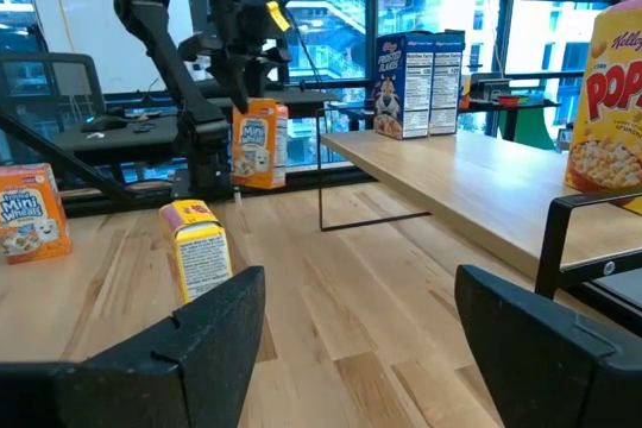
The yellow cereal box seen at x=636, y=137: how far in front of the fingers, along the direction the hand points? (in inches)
I'd say 5.6 inches.
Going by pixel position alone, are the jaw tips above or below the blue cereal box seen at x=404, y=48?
The jaw tips appear below the blue cereal box seen at x=404, y=48 in the image.
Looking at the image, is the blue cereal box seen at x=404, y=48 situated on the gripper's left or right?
Hmm, right.
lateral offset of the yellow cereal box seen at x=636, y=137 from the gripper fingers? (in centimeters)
My estimate is 17.9 centimeters right.
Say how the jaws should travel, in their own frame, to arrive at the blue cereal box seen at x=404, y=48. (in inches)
Move the gripper 3.0 inches right, 3.1 inches up and 15.2 inches forward.
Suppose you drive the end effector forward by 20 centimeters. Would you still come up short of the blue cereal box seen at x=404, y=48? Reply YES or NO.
YES.
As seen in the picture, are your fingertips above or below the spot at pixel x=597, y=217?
The fingertips appear below the spot at pixel x=597, y=217 in the picture.
